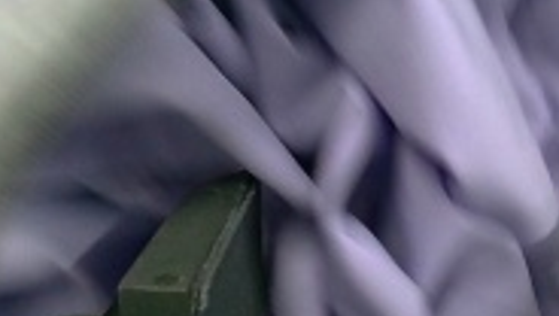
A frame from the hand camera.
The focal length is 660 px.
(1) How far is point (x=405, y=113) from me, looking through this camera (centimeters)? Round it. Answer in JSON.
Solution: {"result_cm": 10}
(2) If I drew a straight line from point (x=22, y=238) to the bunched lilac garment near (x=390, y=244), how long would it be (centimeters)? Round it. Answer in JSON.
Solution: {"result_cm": 6}
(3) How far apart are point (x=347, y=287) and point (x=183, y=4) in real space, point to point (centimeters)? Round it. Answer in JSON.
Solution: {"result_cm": 5}
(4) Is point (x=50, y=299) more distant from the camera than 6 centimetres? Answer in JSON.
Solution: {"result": true}
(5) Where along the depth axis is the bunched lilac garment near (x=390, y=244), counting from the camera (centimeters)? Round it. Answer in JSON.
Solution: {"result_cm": 10}
